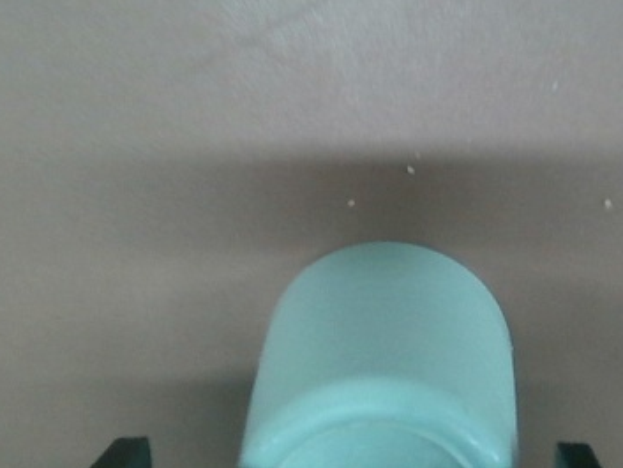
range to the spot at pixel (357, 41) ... 194 mm
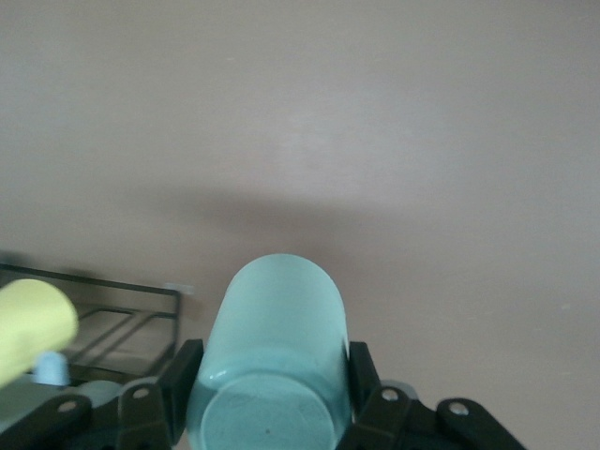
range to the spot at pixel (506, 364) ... 412 mm
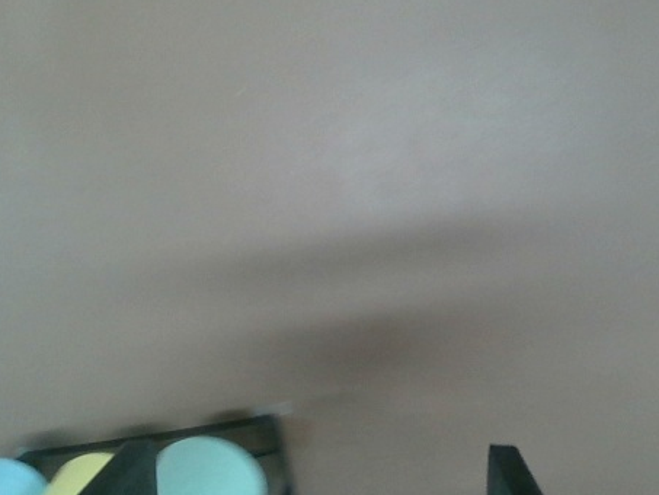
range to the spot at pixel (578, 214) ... 413 mm
